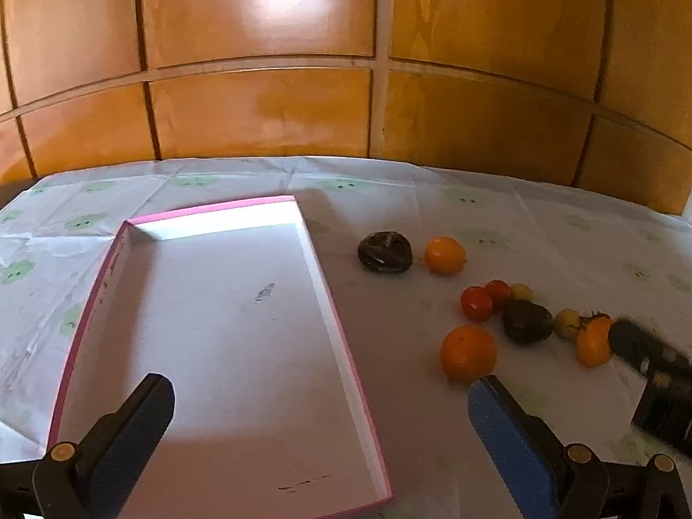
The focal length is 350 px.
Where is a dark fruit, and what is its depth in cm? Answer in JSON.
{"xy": [381, 251], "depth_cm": 30.3}
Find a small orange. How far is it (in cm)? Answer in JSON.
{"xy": [468, 349], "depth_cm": 20.9}
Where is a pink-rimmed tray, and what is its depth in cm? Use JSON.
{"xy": [215, 298], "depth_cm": 27.8}
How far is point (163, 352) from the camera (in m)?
0.233
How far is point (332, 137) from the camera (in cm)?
52.3
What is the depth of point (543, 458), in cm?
6.1
